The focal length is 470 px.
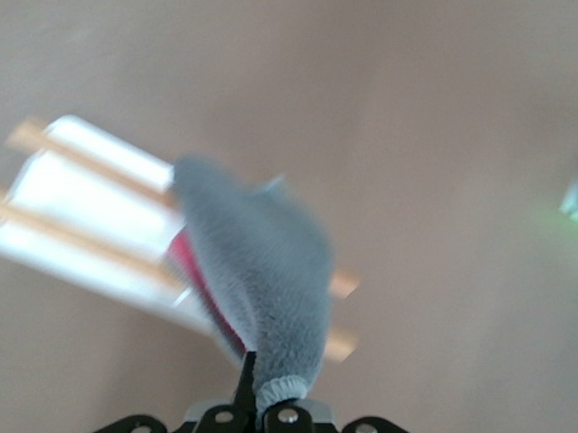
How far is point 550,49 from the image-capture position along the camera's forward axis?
55.7 centimetres

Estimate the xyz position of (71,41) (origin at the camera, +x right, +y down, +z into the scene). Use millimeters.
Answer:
(-169, -135, 362)

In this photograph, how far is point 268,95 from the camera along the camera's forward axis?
424 mm

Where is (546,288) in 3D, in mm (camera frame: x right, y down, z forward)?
(311, 87, 563)

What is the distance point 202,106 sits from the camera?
1.318 ft

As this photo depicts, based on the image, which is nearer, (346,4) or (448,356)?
(346,4)

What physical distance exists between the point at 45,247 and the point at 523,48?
543mm

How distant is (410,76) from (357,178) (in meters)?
0.125

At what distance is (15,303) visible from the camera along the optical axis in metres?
0.353

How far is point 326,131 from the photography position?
447 mm

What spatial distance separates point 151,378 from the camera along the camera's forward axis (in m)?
0.391

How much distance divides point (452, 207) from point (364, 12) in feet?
0.730

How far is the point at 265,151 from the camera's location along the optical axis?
0.425 meters

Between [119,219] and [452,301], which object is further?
[452,301]

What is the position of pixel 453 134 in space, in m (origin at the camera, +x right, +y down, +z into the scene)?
(0.178, -0.089, 0.504)

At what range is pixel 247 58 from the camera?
0.416m

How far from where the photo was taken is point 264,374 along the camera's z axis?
0.144 m

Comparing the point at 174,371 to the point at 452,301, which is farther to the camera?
the point at 452,301

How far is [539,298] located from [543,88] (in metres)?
0.253

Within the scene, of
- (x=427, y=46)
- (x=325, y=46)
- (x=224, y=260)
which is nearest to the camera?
(x=224, y=260)

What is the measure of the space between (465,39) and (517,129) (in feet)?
0.402

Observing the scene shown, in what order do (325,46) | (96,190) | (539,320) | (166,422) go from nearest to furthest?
(96,190)
(166,422)
(325,46)
(539,320)
